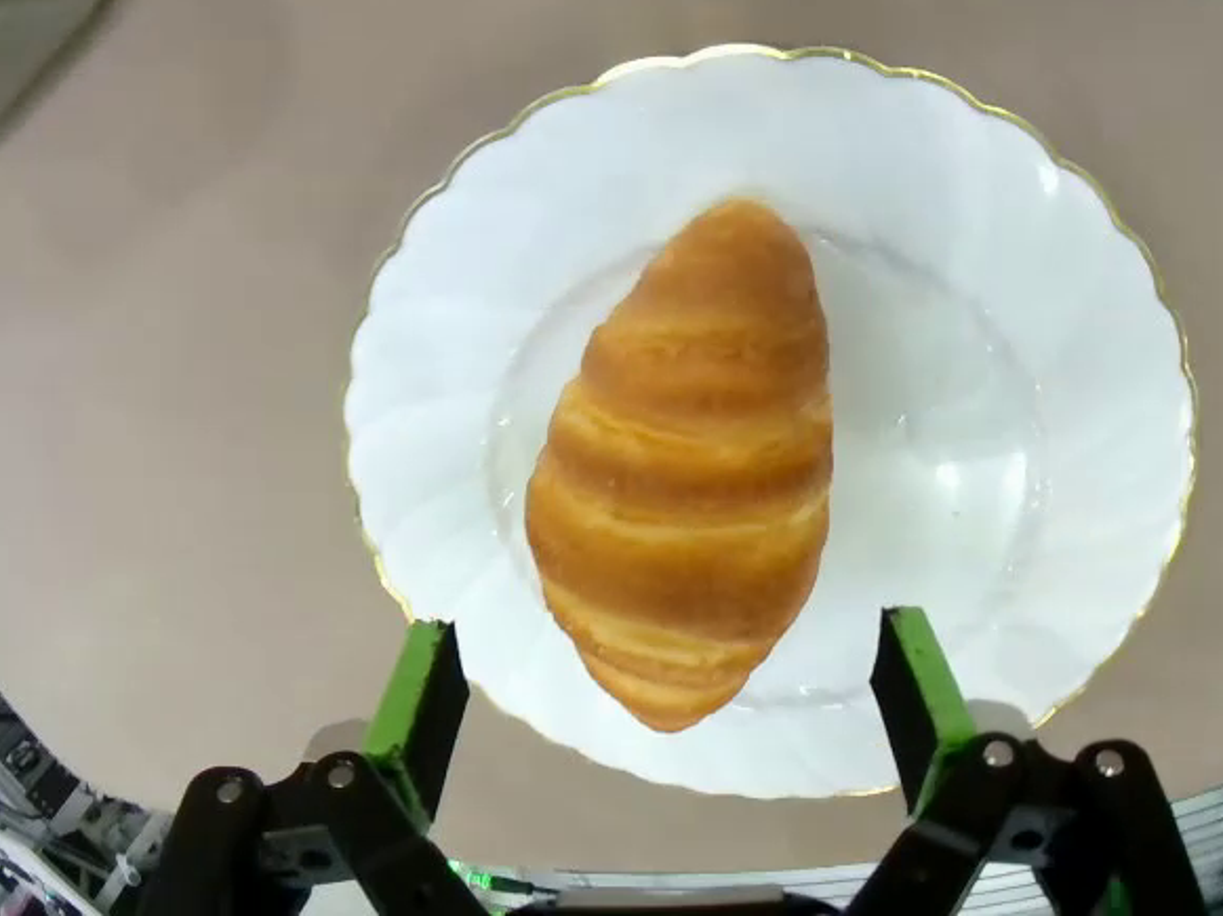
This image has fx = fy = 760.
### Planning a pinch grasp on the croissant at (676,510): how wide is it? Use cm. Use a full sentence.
The physical width of the croissant at (676,510) comes out to 6.3 centimetres.

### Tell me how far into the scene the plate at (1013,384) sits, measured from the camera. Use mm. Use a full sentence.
The plate at (1013,384) appears at a camera distance of 154 millimetres.

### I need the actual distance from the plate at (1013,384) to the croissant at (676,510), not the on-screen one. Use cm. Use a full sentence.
As the crow flies, the plate at (1013,384) to the croissant at (676,510) is 8.1 centimetres.

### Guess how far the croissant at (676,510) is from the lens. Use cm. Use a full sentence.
The croissant at (676,510) appears at a camera distance of 14.8 centimetres.

